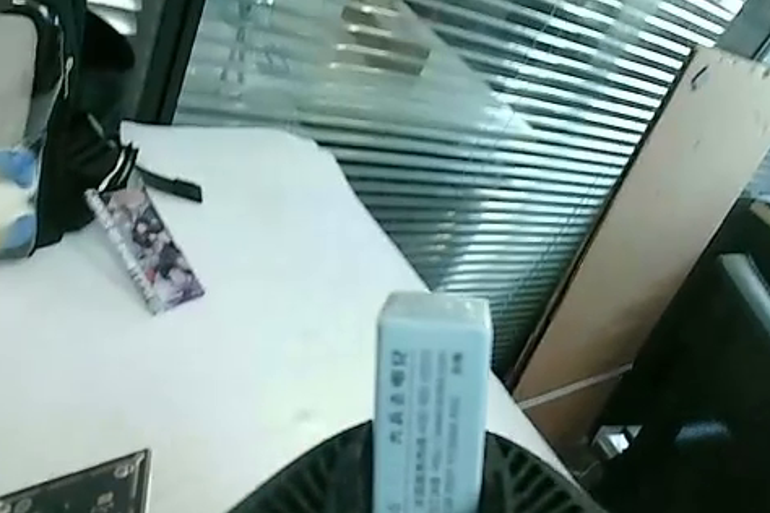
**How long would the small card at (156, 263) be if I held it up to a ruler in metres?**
0.106 m.

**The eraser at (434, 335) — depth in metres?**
0.112 m.

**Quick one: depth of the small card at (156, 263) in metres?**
0.578 m.

